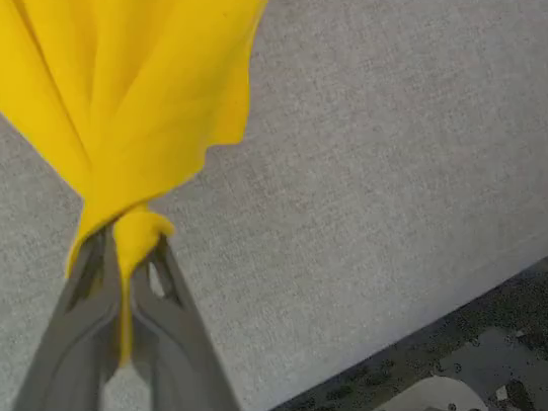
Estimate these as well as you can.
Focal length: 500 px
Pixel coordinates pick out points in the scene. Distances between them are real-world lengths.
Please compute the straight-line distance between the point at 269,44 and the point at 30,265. 4.9 inches.
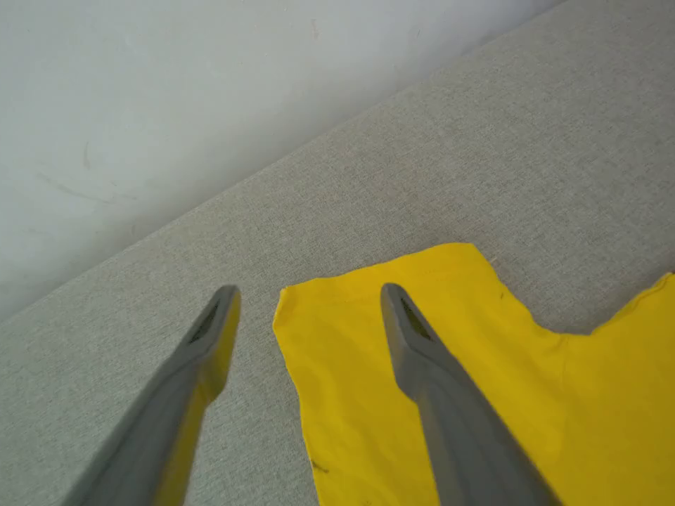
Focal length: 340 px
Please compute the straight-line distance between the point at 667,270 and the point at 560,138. 4.1 inches.
